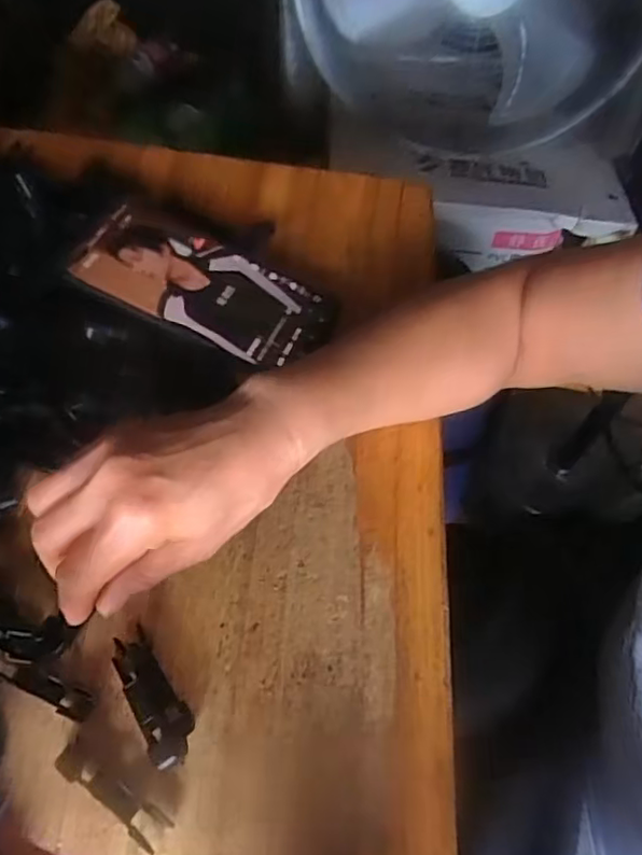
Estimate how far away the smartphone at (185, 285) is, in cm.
40.8
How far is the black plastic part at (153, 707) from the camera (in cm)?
29.3
